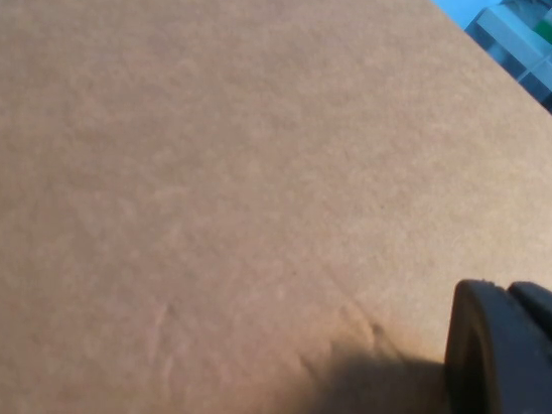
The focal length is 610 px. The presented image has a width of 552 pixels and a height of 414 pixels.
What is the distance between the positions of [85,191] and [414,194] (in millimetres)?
78

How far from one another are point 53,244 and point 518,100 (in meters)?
0.146

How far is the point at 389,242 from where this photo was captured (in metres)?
0.138

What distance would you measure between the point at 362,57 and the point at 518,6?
1.175 metres

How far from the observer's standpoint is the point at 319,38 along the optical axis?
175 millimetres

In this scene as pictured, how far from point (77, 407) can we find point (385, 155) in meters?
0.094

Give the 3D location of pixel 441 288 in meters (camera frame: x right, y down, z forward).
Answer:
(0.036, 0.018, 0.136)

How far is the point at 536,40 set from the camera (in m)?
1.133

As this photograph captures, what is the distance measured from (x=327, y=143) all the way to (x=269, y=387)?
0.212ft

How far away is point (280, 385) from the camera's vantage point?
0.111 m

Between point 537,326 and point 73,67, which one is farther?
point 73,67

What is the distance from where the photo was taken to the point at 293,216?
134 millimetres

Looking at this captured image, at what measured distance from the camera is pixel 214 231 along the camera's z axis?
0.408ft

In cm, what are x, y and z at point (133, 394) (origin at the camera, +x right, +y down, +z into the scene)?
(-2.3, 3.1, 10.1)

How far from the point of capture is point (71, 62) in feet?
0.451

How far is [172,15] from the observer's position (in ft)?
0.523

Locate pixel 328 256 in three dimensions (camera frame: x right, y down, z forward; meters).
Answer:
(0.011, 0.011, 0.131)

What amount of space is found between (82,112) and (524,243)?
11.0 centimetres

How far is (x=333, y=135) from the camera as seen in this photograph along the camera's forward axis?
153mm

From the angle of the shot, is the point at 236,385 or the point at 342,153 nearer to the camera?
the point at 236,385
